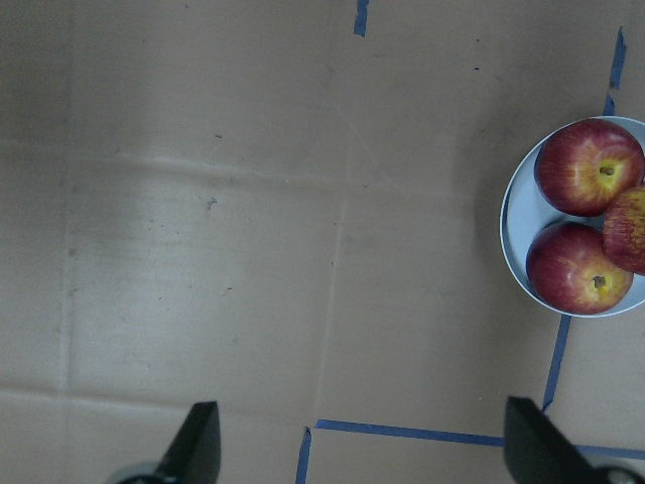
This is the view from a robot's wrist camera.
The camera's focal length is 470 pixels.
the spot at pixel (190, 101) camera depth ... 41.6 centimetres
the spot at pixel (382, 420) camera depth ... 46.6 centimetres
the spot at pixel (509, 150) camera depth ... 42.9 centimetres
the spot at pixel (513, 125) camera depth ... 42.5 centimetres
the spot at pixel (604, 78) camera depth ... 42.1 centimetres
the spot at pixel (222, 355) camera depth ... 45.2 centimetres
